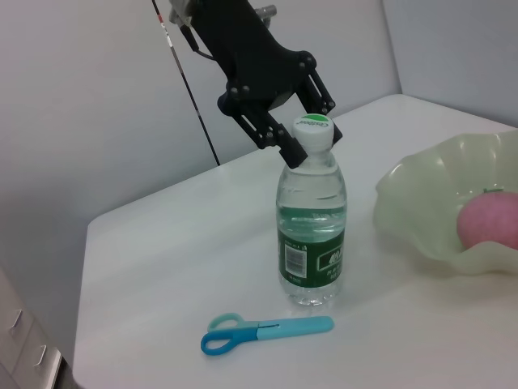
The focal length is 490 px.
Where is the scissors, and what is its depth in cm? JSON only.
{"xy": [245, 331], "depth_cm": 44.8}
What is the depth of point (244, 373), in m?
0.414
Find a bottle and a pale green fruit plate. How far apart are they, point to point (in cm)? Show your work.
Bottle: at (312, 196), depth ≈ 39.3 cm
Pale green fruit plate: at (423, 194), depth ≈ 52.0 cm
Offset in the image plane ≈ 13.0 cm
Depth offset = 52.0 − 39.3 = 12.7 cm
Total distance = √(offset in the image plane² + depth offset²) = √(13.0² + 12.7²) = 18.2 cm
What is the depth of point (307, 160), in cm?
38.9
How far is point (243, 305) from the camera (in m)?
0.494
